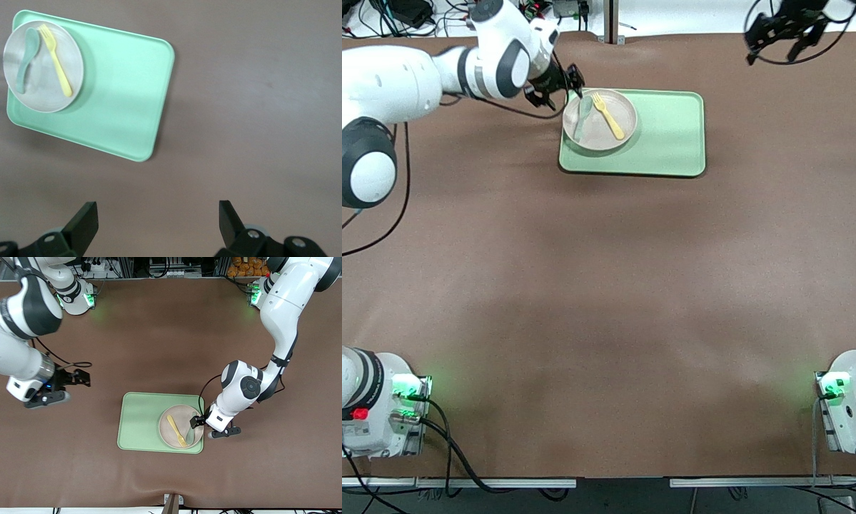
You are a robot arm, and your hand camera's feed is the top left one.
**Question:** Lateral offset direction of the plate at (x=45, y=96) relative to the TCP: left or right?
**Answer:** left

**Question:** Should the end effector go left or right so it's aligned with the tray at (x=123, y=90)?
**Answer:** left

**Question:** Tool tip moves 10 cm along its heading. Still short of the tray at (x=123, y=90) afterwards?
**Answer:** yes

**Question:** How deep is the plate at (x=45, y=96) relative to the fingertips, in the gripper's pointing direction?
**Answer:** ~33.4 cm

